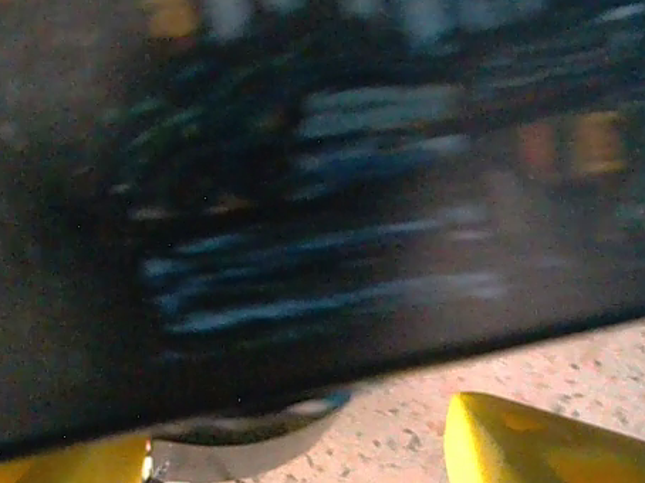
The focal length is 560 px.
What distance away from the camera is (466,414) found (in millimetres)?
86

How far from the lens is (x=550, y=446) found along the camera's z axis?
2.89 inches

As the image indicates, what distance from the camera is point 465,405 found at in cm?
8.7

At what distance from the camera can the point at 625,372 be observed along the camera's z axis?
144 mm

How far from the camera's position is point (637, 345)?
144 millimetres

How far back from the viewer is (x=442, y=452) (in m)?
0.135

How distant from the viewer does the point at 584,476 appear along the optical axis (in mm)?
74
